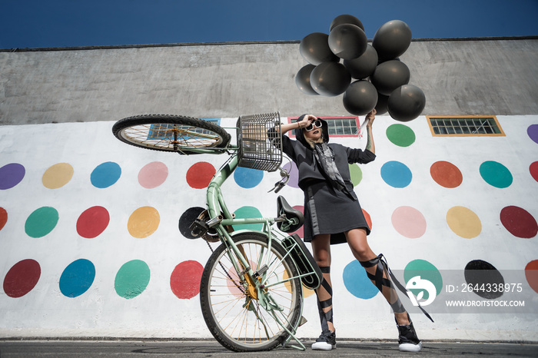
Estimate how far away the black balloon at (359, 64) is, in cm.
227.3
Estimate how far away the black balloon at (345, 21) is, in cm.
238.5
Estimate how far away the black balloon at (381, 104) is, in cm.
245.7
